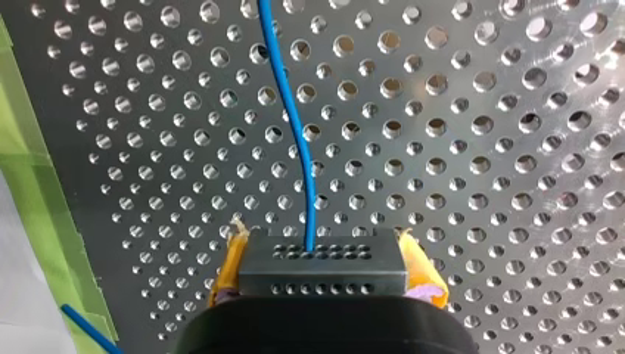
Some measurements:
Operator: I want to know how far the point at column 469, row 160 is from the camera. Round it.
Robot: around 21 cm
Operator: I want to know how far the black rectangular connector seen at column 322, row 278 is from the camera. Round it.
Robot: around 10 cm
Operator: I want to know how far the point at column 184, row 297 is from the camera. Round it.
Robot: around 30 cm
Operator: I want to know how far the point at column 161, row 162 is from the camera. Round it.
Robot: around 25 cm
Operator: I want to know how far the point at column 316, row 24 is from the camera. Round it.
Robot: around 20 cm
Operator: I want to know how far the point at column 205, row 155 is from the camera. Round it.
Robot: around 24 cm
